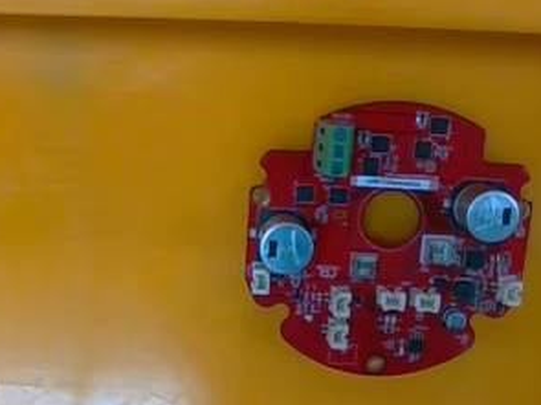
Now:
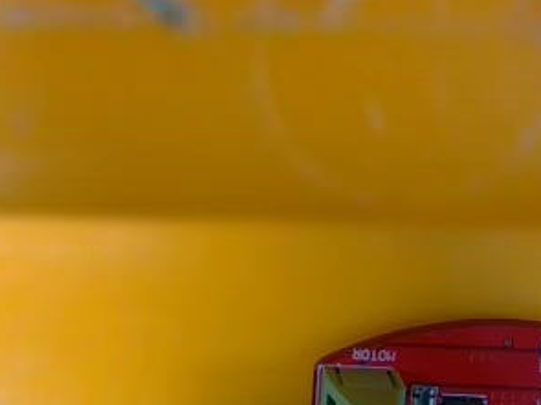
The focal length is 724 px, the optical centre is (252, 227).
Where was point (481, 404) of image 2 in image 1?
[389, 139]
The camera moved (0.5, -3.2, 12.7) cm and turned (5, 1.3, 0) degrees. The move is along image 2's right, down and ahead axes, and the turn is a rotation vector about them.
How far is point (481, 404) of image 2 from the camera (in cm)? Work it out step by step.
Same point in image 1: (389, 139)
Lens distortion: small
Without the rotation = (389, 139) rotated by (-5, -1.3, 0) degrees = (371, 203)
Shift in y = 203 − 404 = -201 px
Pixels from centre = 203 − 227 = -24 px
Depth = (focal length × move down − pixels from centre × move ahead) ÷ shift = (724 × (-3.2) − (-24) × 12.7) ÷ (-201) = (-2316.8 − (-304.8)) ÷ (-201) = -2012 ÷ (-201) = 10.0 cm
